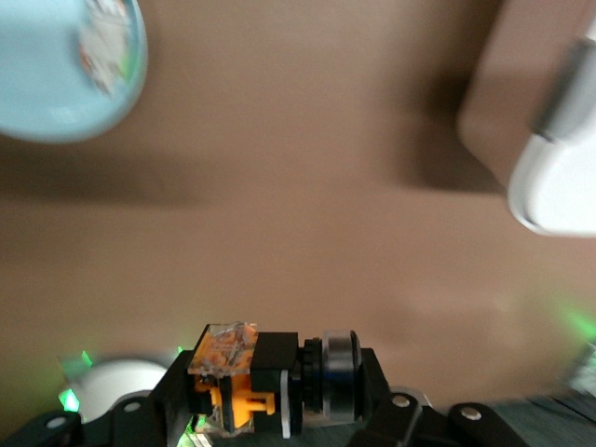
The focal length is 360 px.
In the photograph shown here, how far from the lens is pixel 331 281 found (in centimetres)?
52.4

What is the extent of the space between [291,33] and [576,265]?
0.615 meters

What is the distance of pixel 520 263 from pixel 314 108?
17.38 inches

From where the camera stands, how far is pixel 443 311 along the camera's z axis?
61.7cm

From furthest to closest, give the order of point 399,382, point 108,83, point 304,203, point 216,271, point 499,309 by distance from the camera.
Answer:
point 399,382 → point 499,309 → point 216,271 → point 304,203 → point 108,83

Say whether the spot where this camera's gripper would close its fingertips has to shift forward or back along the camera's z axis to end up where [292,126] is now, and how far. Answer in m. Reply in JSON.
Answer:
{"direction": "forward", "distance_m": 0.215}

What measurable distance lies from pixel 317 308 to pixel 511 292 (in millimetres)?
352

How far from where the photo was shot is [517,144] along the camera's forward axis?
290mm

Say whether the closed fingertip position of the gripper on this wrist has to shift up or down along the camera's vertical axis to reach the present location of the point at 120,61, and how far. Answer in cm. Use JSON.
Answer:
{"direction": "up", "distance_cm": 19.4}

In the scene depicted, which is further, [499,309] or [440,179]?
[499,309]

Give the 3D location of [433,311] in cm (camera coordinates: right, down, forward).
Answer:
(22.5, 14.3, 61.1)

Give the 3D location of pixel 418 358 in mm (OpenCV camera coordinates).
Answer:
(226, 253, 691)

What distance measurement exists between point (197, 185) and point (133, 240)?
4.16 inches

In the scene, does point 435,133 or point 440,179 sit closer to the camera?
point 435,133

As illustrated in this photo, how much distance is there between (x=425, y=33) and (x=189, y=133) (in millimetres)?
253

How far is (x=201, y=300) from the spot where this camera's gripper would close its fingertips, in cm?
35.7

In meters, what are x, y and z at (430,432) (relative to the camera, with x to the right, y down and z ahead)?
(0.037, 0.059, 0.103)

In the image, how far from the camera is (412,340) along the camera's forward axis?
2.128 ft

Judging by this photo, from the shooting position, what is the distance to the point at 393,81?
372 mm

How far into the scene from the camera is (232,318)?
527 millimetres

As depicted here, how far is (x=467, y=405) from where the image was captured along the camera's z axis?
0.105m

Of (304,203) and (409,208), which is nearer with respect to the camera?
(304,203)

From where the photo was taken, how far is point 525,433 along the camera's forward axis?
86.8 cm

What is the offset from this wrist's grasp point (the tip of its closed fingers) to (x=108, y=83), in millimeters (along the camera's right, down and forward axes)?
(-147, -180, 128)

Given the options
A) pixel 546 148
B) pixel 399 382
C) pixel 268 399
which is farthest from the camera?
pixel 399 382

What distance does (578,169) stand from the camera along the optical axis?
0.284 meters

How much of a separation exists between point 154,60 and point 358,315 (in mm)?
450
